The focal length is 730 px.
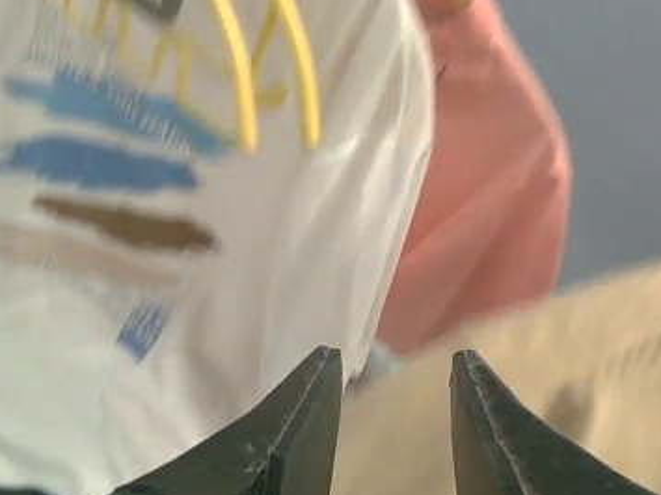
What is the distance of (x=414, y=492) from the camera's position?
20.9 centimetres

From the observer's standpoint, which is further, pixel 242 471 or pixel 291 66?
pixel 291 66

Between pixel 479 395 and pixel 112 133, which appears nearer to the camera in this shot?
pixel 479 395

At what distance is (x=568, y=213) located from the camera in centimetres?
93.2

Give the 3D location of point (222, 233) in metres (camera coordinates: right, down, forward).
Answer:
(-0.086, -0.011, 0.598)

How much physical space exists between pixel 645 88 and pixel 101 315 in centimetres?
65.0

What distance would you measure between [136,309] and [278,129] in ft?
0.803

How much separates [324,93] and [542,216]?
0.195 m

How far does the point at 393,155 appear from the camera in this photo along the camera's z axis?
1.516 ft

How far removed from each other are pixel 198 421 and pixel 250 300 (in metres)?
0.119

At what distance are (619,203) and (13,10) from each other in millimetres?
680

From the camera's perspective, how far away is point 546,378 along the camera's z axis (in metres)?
0.202

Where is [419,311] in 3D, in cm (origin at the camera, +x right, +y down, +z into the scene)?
(7.9, 5.7, 63.3)

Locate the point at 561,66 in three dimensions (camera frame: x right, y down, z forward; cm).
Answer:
(29.7, -23.3, 91.4)

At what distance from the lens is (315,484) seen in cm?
11.3

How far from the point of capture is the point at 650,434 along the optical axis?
22.1cm

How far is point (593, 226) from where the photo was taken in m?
0.908

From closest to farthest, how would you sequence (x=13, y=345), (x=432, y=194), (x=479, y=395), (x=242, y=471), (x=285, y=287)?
(x=242, y=471), (x=479, y=395), (x=285, y=287), (x=432, y=194), (x=13, y=345)

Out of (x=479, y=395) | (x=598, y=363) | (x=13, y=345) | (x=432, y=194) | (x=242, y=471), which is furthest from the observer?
(x=13, y=345)

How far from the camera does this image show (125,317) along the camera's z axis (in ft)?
2.175

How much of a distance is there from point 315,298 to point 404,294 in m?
0.132

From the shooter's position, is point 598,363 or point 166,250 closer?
point 598,363

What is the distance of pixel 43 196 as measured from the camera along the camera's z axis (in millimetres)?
643
